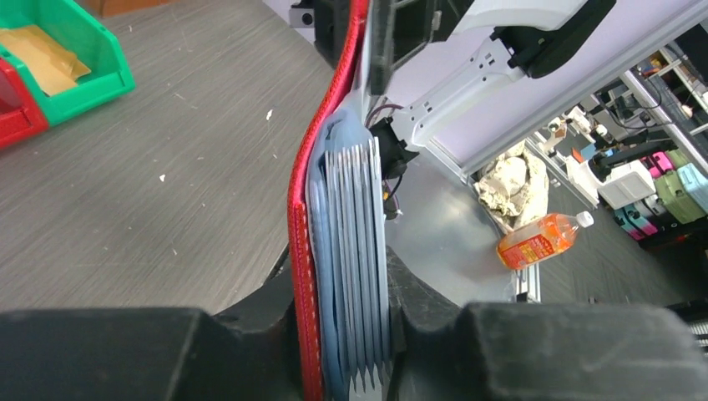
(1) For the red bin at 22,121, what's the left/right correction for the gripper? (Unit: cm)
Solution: 34.9 cm to the left.
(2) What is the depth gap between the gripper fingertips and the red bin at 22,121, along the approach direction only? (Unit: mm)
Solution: Roughly 227 mm.
